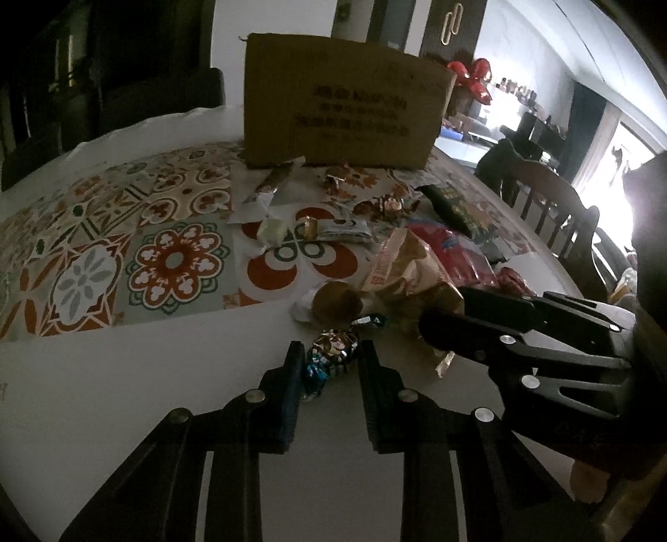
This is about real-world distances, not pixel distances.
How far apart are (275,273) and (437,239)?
0.125m

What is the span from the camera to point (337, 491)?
0.089 metres

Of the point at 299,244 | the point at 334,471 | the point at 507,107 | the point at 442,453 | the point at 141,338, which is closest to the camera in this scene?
the point at 442,453

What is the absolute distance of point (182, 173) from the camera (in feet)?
0.778

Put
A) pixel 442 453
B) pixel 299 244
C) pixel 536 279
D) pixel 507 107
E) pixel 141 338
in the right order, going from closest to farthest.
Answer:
pixel 442 453, pixel 141 338, pixel 299 244, pixel 536 279, pixel 507 107

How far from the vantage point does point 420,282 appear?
12.2cm

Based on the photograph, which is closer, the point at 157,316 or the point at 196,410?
the point at 196,410

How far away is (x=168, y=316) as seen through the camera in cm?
13.1

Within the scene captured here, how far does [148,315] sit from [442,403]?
182mm

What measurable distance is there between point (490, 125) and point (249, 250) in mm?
3426

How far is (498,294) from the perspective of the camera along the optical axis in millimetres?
124

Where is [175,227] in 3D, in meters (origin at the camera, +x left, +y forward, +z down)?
(0.128, 0.180, -0.047)

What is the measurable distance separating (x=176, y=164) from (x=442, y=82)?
0.332 metres

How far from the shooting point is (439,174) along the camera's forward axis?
12.80 inches

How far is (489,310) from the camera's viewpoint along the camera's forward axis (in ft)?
0.416

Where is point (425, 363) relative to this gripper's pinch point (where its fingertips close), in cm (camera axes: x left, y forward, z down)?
(-5.5, 0.8, 1.2)

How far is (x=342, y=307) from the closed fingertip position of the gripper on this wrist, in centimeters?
2.5

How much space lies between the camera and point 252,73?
16.5 centimetres

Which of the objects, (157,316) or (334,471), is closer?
(334,471)

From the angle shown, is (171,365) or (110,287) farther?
(110,287)

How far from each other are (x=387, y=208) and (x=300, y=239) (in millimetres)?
80

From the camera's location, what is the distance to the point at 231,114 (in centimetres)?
41.5

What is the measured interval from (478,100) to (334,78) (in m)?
2.596

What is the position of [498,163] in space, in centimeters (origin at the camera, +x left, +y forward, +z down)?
(-33.6, 39.1, -24.1)

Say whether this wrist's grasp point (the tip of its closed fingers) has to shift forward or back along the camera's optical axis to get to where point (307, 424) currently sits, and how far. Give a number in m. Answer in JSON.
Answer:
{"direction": "back", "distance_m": 0.021}

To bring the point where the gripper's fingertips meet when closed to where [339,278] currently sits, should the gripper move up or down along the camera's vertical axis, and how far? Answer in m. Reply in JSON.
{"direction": "up", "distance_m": 0.038}

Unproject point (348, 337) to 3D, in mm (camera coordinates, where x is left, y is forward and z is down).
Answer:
(-9, 127, 27)
